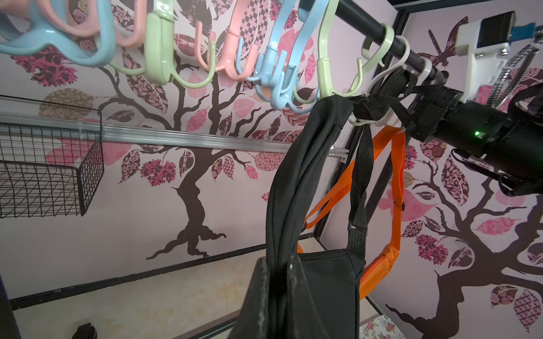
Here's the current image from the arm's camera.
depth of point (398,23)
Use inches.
approximately 28.3 in
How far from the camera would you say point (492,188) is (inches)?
approximately 20.5 in
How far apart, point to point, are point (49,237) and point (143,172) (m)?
approximately 0.246 m
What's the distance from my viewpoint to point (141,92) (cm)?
approximately 43.1 cm
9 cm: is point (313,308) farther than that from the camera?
no
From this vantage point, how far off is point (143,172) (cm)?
approximately 50.6 cm
